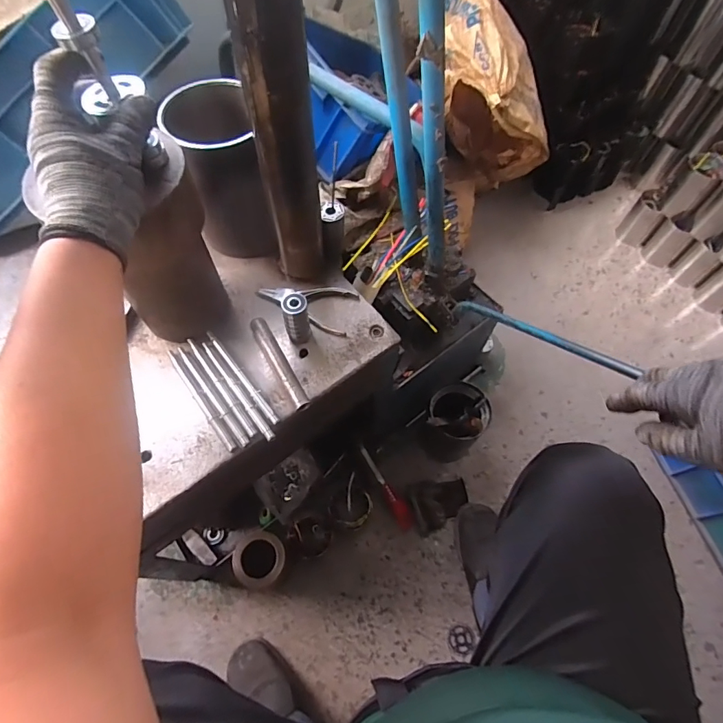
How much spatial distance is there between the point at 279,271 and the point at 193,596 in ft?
2.093

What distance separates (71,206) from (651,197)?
4.572ft

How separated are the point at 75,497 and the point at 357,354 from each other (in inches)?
14.97

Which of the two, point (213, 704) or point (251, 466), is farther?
point (251, 466)

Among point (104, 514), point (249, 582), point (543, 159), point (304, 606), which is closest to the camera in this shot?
point (104, 514)

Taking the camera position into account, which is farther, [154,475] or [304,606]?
[304,606]

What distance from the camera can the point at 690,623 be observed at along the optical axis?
0.794 m

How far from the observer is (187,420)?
1.732 ft

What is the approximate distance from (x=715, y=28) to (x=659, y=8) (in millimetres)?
169

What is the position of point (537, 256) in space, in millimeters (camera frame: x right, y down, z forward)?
(497, -297, 1226)

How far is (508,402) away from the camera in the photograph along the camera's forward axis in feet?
3.320

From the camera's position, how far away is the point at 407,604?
0.823 metres

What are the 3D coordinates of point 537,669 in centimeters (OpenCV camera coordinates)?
(16.6, 29.0, 40.9)

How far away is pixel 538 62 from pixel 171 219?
1.163 meters

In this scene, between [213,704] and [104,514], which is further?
[213,704]

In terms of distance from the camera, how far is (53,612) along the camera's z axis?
207 mm

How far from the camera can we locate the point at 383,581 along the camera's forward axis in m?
0.840

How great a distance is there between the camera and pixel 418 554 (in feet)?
2.824

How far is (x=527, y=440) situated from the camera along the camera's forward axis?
0.977 metres

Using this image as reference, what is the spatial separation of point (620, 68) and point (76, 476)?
1531mm

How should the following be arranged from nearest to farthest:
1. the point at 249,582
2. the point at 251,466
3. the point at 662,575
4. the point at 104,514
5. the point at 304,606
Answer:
the point at 104,514
the point at 662,575
the point at 251,466
the point at 249,582
the point at 304,606

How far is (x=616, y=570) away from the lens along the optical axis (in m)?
0.427

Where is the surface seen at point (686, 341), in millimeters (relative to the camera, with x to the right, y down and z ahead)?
(831, -50, 1106)
